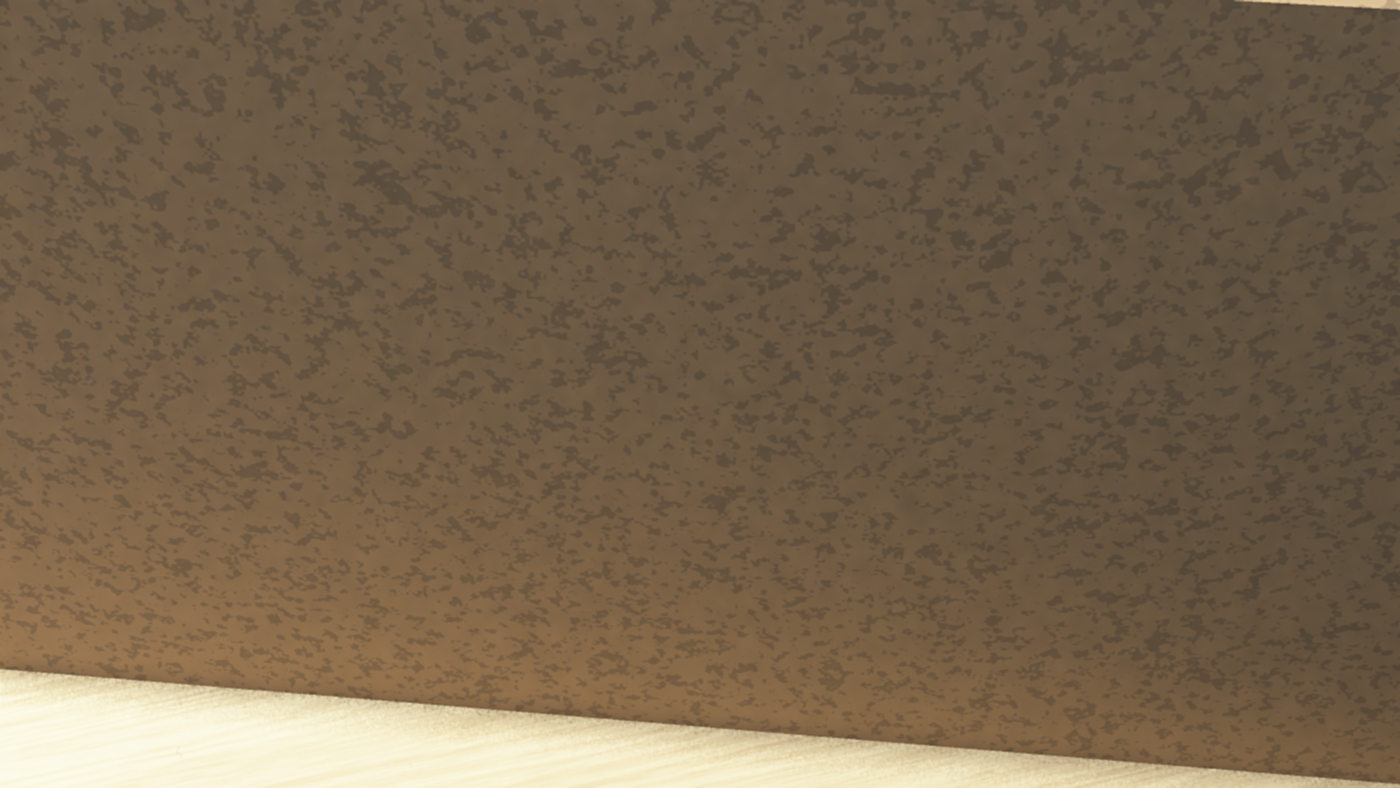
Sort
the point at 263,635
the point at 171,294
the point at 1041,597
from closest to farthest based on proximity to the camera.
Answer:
the point at 171,294, the point at 1041,597, the point at 263,635

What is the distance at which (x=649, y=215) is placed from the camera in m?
0.231

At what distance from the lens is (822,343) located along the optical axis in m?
0.246

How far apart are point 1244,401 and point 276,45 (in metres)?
0.147

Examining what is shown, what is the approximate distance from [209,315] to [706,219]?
0.264 feet

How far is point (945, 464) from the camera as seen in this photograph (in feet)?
0.862

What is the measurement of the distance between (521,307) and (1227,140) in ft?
0.334

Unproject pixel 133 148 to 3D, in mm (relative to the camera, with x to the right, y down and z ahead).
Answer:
(-79, -34, 231)

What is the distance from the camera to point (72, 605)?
0.315 metres

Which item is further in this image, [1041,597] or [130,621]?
[130,621]

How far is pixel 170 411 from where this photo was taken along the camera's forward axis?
27.1 cm

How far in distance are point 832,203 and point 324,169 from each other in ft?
0.231

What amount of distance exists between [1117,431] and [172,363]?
14.8 centimetres

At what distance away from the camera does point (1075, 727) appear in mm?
313

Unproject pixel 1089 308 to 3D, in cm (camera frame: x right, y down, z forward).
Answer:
(5.5, -1.2, 23.6)

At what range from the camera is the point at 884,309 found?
9.44 inches

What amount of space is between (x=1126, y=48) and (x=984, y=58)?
1.7 centimetres

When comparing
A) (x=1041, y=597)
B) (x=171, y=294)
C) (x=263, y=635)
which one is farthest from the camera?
(x=263, y=635)

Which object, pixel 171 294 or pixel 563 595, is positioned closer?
pixel 171 294

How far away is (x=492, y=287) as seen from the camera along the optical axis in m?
0.244

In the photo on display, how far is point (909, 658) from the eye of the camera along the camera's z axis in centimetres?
30.2

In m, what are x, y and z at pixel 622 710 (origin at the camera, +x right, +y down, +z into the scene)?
(-0.015, 0.062, 0.323)

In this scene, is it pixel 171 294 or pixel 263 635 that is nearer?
pixel 171 294
